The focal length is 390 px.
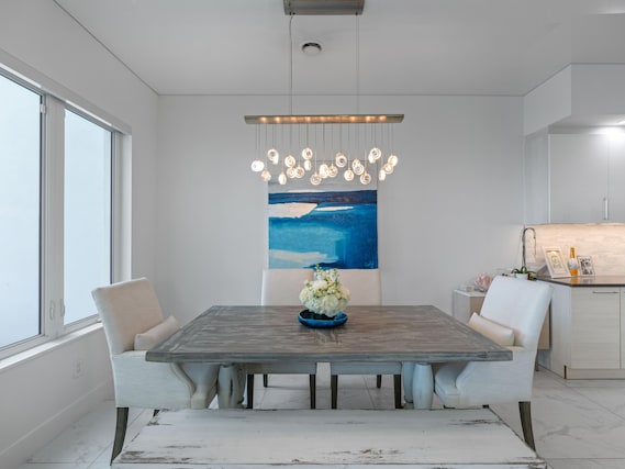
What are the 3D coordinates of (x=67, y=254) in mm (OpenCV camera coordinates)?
(-1713, 139, 2775)

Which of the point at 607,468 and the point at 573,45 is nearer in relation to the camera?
the point at 607,468

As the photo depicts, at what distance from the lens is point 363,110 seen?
412cm

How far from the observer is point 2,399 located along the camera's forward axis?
2.05 metres

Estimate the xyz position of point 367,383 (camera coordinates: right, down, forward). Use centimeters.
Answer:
(47, 127, 334)

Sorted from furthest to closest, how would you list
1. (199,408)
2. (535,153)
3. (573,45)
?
(535,153)
(573,45)
(199,408)

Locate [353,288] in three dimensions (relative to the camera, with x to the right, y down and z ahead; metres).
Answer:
(0.34, 0.45, 3.26)

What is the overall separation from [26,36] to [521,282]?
3195mm

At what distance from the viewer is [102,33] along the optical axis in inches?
113

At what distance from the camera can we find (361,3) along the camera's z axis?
2439 millimetres

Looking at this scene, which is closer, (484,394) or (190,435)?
(190,435)

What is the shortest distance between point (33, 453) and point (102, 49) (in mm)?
2779

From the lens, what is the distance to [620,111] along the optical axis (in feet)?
11.0

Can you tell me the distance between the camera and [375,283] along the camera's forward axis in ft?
10.7

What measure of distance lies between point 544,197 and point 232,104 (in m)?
3.25

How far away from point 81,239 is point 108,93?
118 centimetres

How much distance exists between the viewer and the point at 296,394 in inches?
122

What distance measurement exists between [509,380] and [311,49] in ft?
8.68

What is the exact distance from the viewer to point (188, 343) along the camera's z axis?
1.92 metres

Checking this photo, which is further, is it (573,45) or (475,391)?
(573,45)

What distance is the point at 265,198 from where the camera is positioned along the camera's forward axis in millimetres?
4118

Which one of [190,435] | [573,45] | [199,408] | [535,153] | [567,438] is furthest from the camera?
[535,153]

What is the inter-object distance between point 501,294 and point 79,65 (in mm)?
3238
